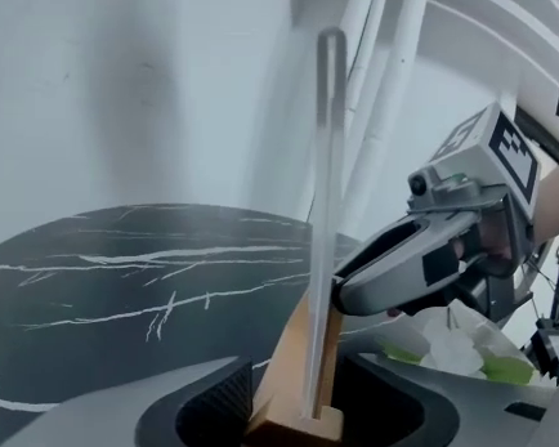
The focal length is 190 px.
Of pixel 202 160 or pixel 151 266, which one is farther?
pixel 202 160

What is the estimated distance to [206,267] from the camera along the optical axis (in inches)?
8.37

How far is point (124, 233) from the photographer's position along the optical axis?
0.240 metres

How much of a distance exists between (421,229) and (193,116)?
567 mm

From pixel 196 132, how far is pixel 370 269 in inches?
22.26

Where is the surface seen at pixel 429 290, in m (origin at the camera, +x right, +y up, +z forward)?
(0.088, -0.036, 0.090)

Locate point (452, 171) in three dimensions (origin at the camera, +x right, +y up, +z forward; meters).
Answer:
(0.131, 0.046, 0.119)

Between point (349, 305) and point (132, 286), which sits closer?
point (349, 305)

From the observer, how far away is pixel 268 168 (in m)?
0.860

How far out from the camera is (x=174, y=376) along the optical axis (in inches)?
2.29

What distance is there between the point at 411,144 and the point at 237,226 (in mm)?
696

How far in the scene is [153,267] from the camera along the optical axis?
189 mm

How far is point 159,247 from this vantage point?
8.96 inches

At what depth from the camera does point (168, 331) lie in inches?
4.71

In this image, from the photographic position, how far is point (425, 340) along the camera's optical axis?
15.0cm

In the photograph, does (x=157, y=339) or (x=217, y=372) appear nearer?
(x=217, y=372)

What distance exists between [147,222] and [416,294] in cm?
36.4

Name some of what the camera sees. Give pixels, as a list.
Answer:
- clear pane [326, 190]
